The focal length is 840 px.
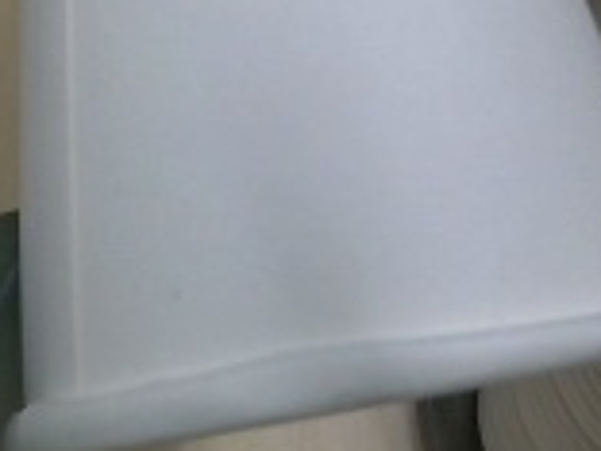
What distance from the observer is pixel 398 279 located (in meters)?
0.07

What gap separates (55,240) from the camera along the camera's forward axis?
7.6 cm

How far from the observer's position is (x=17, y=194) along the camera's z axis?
296 mm

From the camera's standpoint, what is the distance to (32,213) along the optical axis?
0.08 metres

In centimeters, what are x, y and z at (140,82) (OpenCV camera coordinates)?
(-1.5, -1.3, 7.8)

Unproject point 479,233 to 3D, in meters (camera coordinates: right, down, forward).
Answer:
(0.016, 0.001, 0.074)

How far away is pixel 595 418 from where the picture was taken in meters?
0.19

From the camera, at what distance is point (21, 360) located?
8.0cm

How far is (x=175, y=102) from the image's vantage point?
0.253 ft

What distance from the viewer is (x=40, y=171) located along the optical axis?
3.12 inches

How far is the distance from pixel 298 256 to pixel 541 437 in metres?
0.16

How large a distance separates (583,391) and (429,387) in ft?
0.43

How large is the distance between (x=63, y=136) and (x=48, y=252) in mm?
11

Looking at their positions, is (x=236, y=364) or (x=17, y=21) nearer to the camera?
(x=236, y=364)

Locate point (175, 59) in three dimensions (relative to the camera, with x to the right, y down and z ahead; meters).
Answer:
(-0.012, -0.016, 0.079)

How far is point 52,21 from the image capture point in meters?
0.08

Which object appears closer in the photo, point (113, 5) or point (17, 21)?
point (113, 5)

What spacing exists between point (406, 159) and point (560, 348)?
21 millimetres

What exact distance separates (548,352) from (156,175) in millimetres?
37

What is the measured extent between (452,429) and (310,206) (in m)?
0.20
